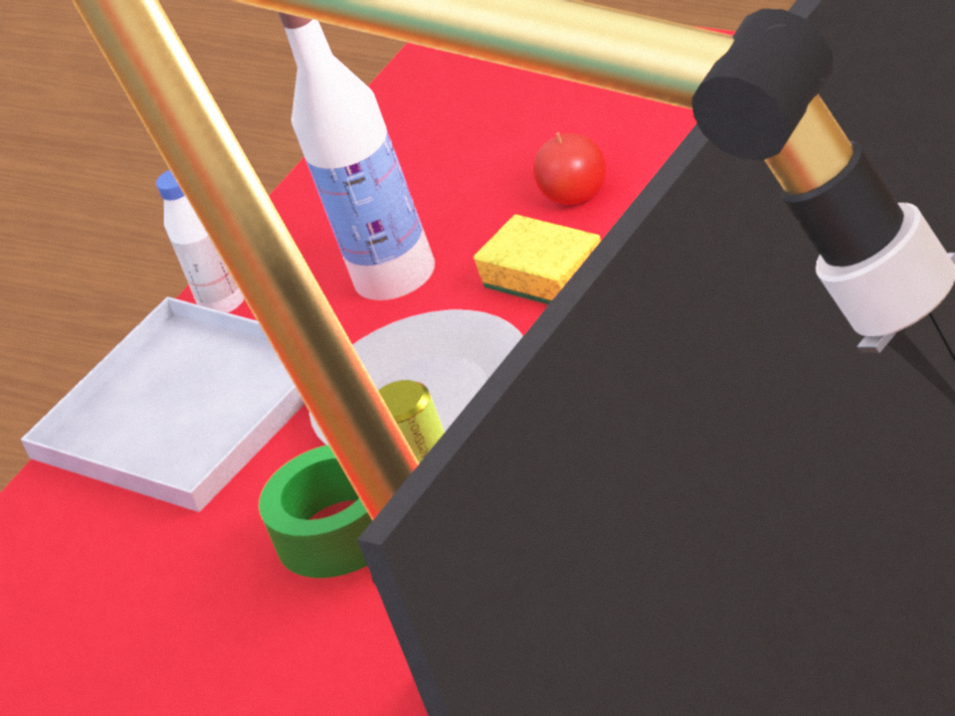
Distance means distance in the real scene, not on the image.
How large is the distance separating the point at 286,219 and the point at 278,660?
2.017 feet

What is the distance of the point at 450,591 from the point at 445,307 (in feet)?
2.714

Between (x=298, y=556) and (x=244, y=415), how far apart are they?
242 mm

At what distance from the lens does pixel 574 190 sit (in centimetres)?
345.4

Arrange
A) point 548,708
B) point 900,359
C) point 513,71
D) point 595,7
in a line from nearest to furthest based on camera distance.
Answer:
point 595,7 < point 548,708 < point 900,359 < point 513,71

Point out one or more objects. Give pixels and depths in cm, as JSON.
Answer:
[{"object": "bottle", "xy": [196, 251], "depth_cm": 346.6}]

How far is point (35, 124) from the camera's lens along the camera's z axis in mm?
5439

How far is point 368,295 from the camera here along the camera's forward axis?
3.462 meters

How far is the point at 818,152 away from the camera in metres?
2.451

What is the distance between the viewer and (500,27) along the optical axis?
2.500 m

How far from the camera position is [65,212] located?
206.36 inches

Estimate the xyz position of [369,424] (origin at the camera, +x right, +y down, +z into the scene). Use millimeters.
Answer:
(-80, 49, 2860)

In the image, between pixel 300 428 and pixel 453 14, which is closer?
pixel 453 14

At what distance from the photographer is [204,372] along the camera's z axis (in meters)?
3.443

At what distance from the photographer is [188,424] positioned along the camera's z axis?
11.121ft

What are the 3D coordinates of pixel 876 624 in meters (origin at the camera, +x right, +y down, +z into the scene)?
(0.323, 0.215, 3.118)

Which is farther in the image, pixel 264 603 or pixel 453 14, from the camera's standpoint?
pixel 264 603

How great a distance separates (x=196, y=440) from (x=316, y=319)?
57.8 cm
